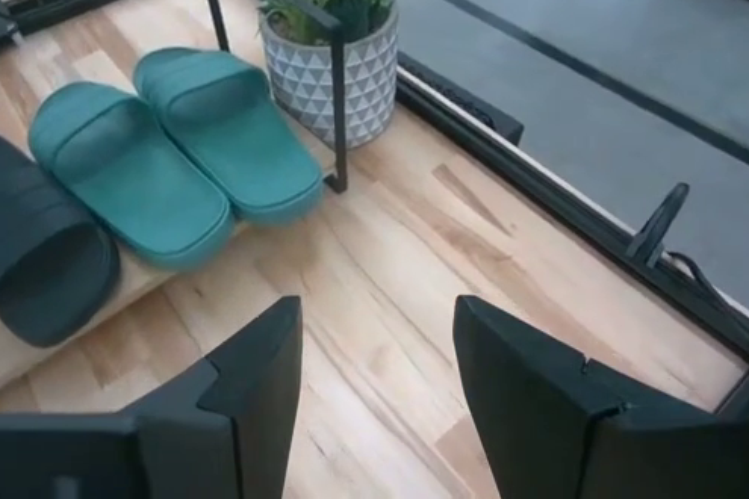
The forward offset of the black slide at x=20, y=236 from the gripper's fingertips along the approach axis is 22.9 centimetres.
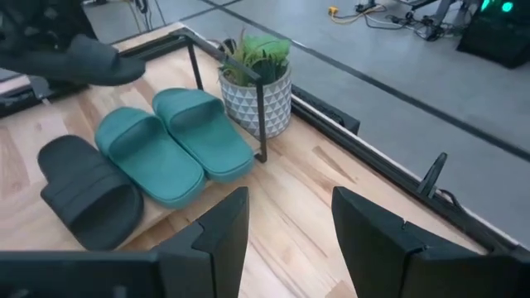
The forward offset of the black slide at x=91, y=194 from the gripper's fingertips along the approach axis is 21.1 centimetres.
